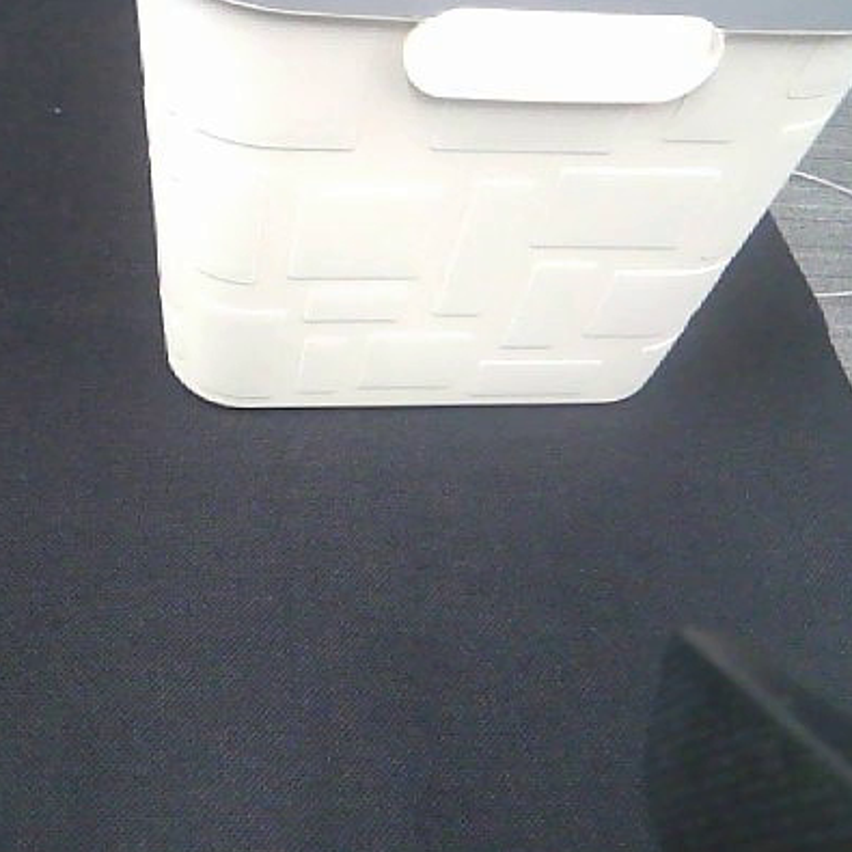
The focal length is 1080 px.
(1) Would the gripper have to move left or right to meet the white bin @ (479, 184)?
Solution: right
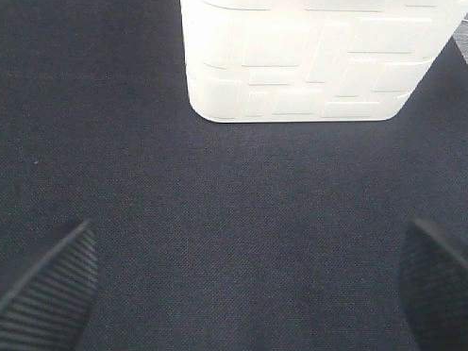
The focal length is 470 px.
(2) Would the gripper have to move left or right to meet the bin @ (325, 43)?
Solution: right
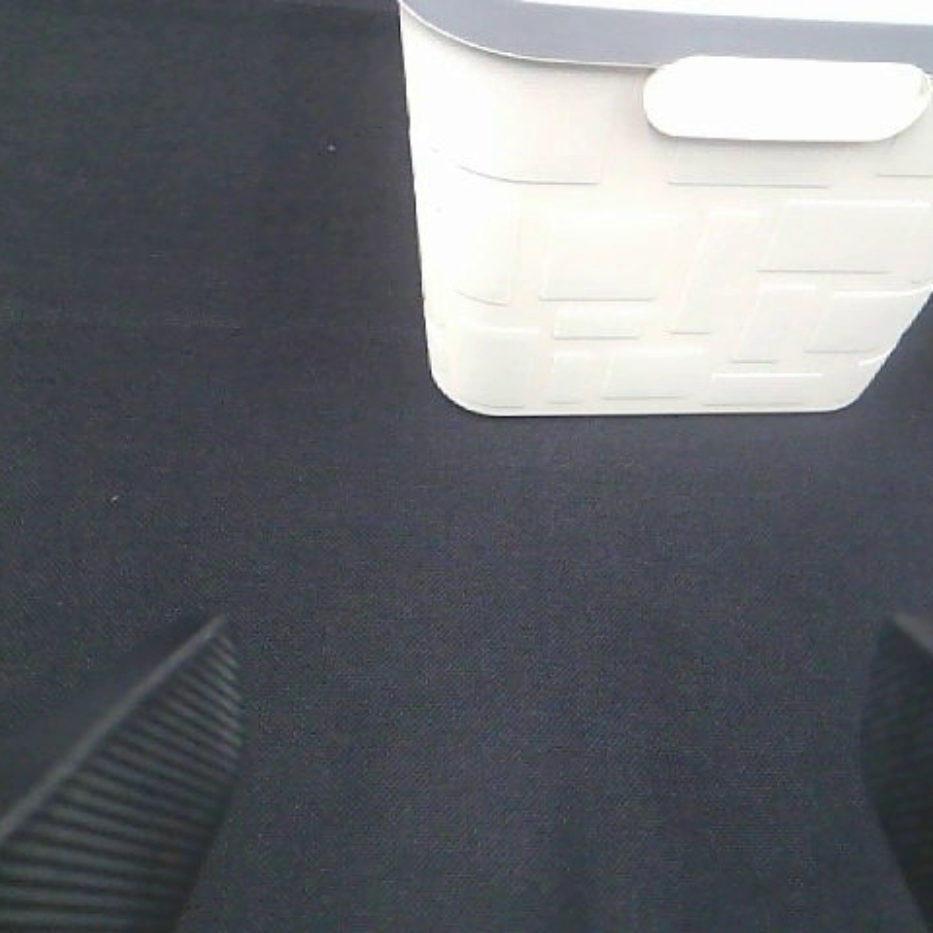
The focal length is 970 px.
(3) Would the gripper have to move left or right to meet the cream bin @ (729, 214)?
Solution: right
